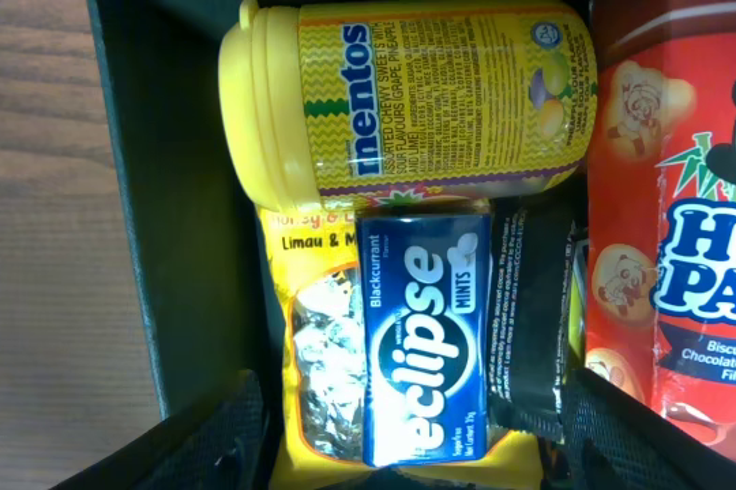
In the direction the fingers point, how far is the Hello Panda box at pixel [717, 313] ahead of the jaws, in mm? Roughly 13 millimetres ahead of the tips.
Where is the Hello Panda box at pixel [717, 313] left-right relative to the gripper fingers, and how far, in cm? Should be 7.1 centimetres to the right.
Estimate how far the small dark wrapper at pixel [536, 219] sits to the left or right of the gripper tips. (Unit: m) About 0.038 metres to the right.
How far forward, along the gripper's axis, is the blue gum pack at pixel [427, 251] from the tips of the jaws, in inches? Something like 1.6 inches.
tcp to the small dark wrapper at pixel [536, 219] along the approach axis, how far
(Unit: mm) Roughly 50 millimetres ahead of the tips.
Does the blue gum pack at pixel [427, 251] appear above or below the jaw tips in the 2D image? In the 2D image, the blue gum pack at pixel [427, 251] is above the jaw tips.
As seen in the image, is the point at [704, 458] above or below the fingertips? In the image, the point at [704, 458] is below the fingertips.
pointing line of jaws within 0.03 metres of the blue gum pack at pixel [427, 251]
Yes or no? yes
